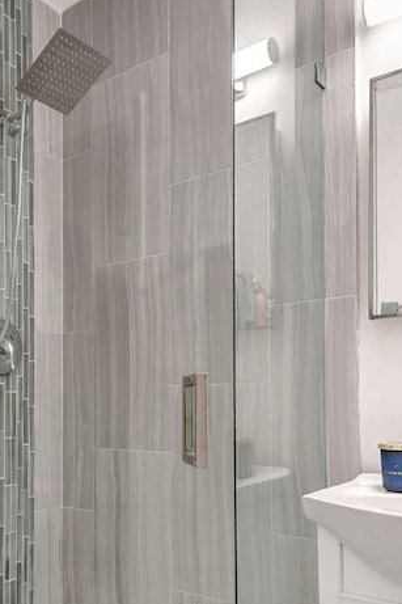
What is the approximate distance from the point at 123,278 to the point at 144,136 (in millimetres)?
303

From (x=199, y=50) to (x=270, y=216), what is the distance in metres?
0.38

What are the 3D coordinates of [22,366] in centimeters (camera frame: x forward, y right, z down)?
(158, -40, 14)

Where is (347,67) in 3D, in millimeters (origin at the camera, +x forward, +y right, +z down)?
(1922, 367, -589)

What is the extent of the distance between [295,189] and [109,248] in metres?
0.49

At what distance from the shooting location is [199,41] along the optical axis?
1.58m

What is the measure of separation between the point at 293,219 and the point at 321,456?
0.59 metres

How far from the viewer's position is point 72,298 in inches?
62.1

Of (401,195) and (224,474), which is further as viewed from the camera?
(401,195)

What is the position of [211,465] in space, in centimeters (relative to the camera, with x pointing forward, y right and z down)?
(150, 2, 34)

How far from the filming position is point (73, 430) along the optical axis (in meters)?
1.57

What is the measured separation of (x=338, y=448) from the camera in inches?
72.3

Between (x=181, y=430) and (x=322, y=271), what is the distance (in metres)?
0.62

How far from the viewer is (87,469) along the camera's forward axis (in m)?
1.56

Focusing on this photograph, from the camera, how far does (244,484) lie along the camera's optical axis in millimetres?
1510

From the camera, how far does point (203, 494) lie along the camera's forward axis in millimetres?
1496

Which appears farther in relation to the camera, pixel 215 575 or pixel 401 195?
pixel 401 195

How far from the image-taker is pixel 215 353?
1506 mm

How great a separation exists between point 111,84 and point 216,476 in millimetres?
858

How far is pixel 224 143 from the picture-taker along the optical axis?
5.05 feet
